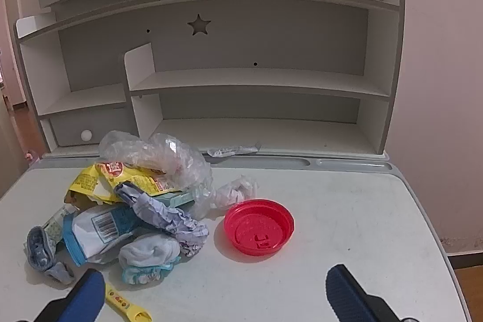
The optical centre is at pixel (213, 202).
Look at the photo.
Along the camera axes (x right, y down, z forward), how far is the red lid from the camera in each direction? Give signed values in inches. [2.1, 1.5, 13.7]
